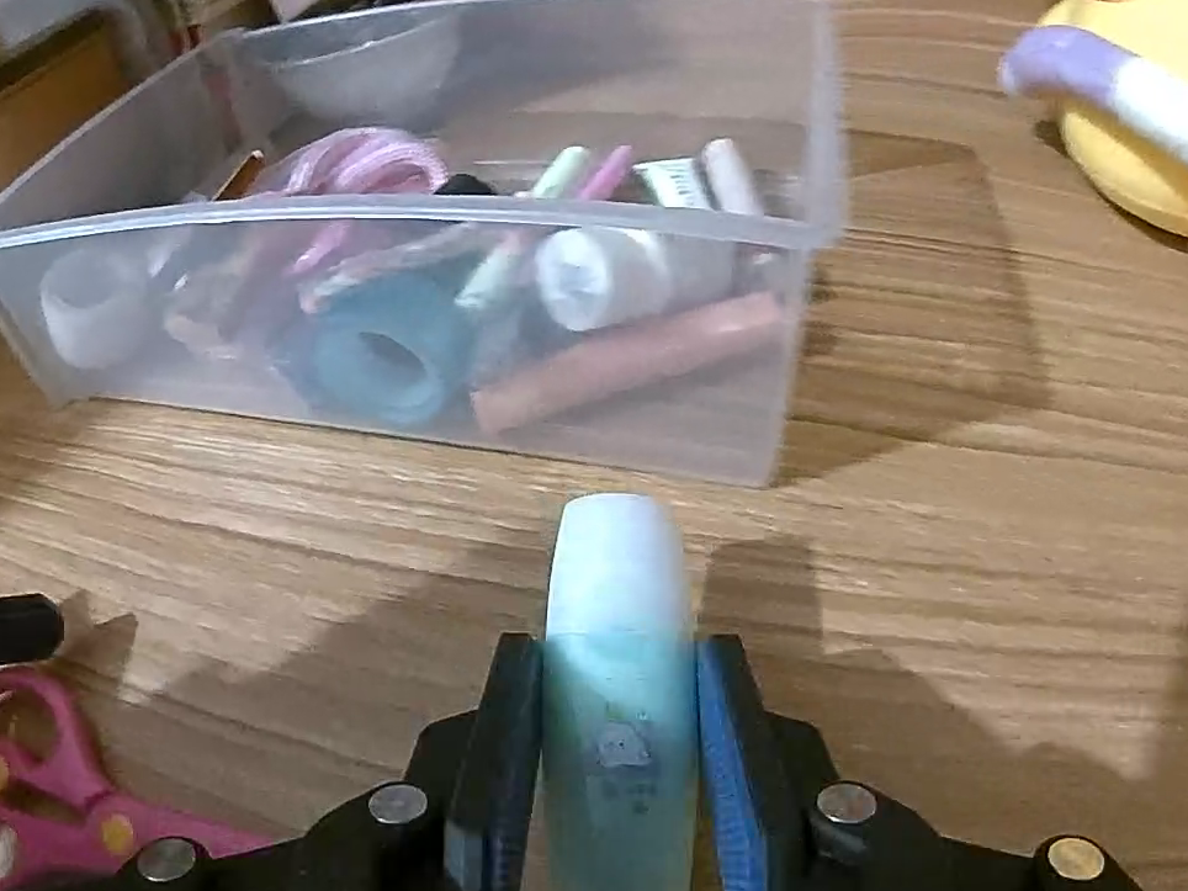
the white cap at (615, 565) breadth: 0.023 m
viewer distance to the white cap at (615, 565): 0.129 m
